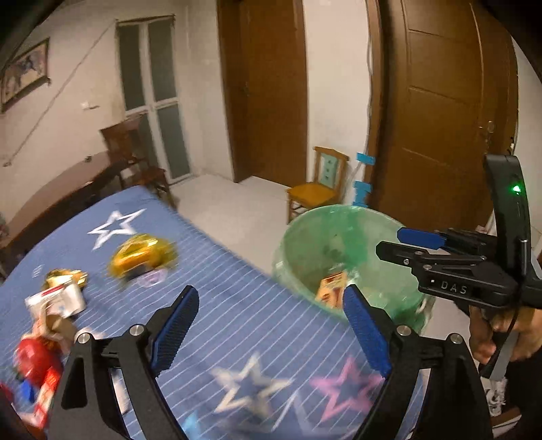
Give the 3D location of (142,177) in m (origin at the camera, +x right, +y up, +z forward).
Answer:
(-1.090, 0.449, 1.489)

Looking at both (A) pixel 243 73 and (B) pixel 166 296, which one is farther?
(A) pixel 243 73

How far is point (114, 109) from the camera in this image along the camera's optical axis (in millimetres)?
1305

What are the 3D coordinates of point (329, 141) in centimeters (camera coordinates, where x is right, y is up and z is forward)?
(37.8, 57.0, 122.1)

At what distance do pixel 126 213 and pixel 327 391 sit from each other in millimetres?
504

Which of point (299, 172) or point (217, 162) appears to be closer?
point (299, 172)

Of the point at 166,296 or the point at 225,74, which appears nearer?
the point at 166,296

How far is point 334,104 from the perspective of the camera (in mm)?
1049

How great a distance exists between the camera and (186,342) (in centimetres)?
18.8

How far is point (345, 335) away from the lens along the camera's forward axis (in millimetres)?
188

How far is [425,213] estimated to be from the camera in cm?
115.9

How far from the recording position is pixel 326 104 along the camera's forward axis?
1085 mm

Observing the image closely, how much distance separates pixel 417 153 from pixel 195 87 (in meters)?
2.184

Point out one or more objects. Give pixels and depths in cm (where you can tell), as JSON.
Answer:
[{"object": "red package", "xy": [37, 369]}, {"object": "blue striped table", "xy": [236, 304], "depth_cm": 22.8}, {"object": "small yellow chair", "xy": [318, 189], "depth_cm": 134.1}, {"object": "gold wrapper", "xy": [142, 254], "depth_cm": 25.7}, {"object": "white packet", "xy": [57, 299]}, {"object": "green bag", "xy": [342, 250], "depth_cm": 42.3}]

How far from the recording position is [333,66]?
900 millimetres

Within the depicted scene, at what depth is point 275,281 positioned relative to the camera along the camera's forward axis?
0.255 meters

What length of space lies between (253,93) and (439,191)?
1714 mm

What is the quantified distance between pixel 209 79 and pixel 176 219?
1950 mm
